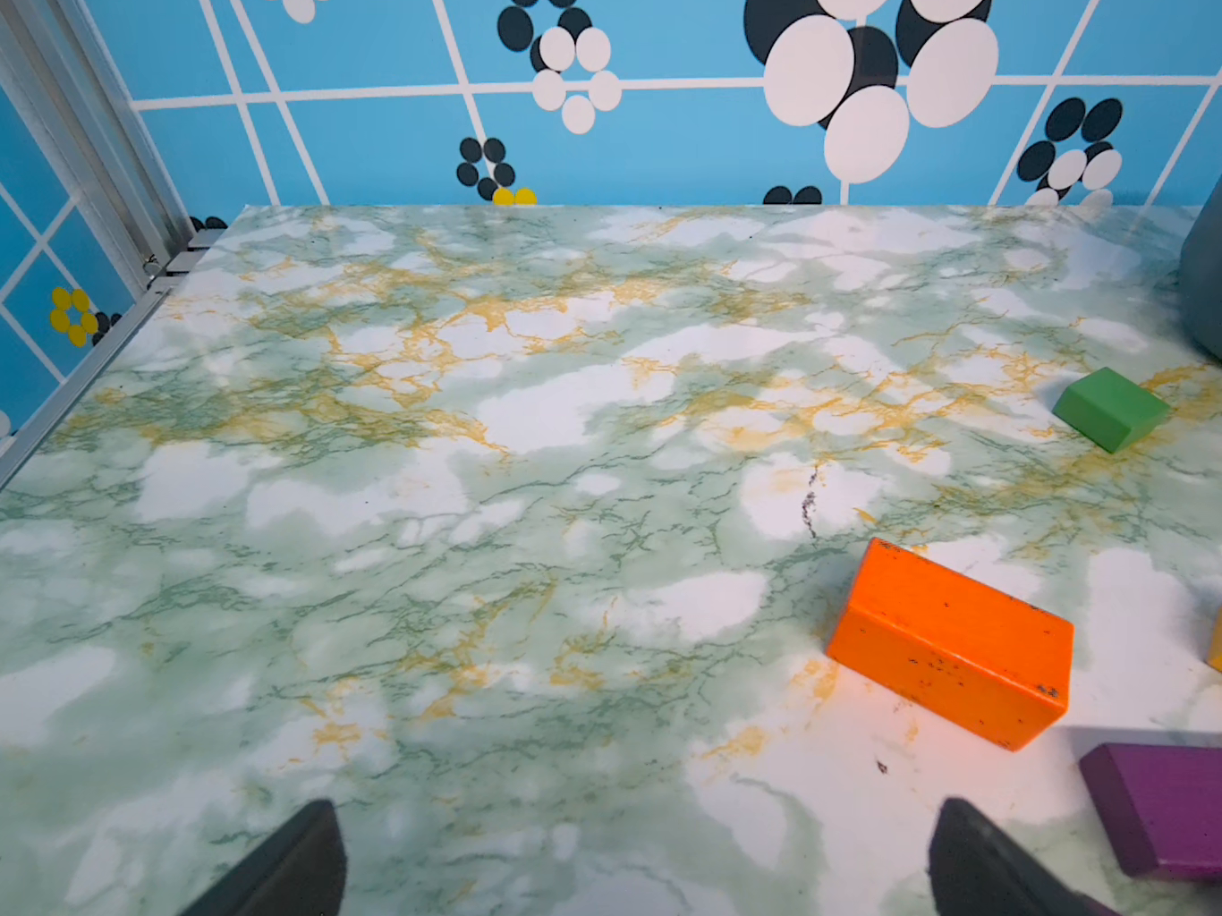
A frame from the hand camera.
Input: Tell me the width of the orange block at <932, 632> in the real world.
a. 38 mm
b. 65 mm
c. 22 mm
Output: a.
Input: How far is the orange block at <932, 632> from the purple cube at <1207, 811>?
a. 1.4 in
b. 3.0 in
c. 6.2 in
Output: b.
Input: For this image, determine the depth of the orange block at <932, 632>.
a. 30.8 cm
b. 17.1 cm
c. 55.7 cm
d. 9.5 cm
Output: b.
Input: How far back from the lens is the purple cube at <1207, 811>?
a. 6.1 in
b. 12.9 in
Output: a.
